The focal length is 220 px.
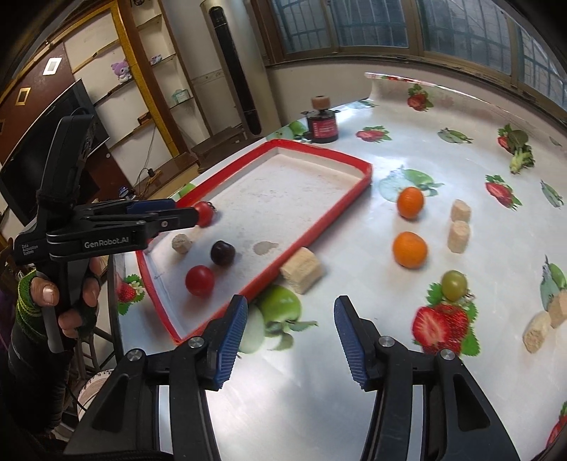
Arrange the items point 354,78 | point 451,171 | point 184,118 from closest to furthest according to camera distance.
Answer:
point 451,171
point 354,78
point 184,118

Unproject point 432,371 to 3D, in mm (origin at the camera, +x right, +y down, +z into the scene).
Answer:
(55, 49, 60)

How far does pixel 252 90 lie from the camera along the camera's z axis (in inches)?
60.74

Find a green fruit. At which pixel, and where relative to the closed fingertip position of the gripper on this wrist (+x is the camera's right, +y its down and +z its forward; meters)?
(454, 284), offset (0.141, -0.001, 0.017)

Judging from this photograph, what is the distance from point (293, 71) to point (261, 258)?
1.962 metres

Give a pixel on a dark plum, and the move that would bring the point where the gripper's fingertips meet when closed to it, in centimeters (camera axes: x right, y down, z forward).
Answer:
(223, 253), offset (-7.2, -2.7, 9.6)

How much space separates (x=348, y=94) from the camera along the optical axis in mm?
1306

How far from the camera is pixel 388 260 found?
200 mm

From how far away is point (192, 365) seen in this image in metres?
0.063

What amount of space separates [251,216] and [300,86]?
1856 mm

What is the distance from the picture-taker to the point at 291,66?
1441mm

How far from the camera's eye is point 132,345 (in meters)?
0.187

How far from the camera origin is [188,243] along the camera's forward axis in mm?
264

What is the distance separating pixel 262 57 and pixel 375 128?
6.107 ft

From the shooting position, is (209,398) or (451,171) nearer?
(209,398)

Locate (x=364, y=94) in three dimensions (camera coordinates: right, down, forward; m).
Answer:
(0.531, -1.054, 1.210)

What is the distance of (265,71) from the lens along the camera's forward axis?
1646mm

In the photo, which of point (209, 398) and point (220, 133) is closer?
point (209, 398)

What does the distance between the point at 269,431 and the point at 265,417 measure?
13mm
